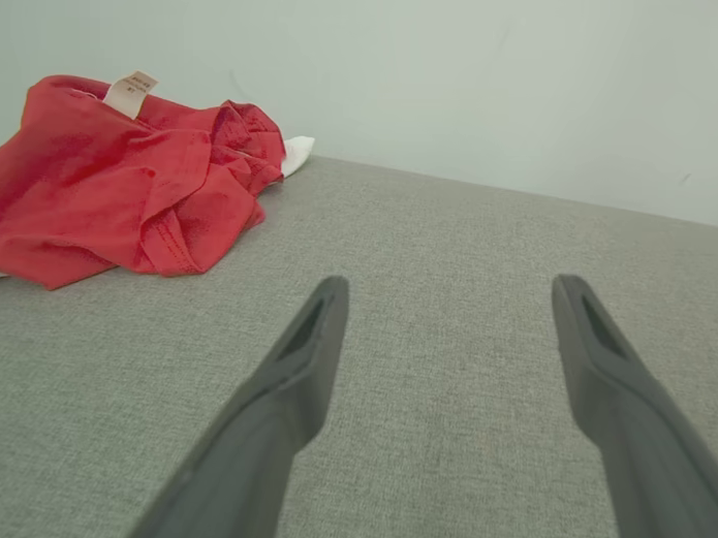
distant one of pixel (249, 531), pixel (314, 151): pixel (314, 151)
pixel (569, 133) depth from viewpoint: 60 cm
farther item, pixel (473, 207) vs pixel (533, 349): pixel (473, 207)
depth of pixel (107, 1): 66 cm
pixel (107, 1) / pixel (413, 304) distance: 60 cm
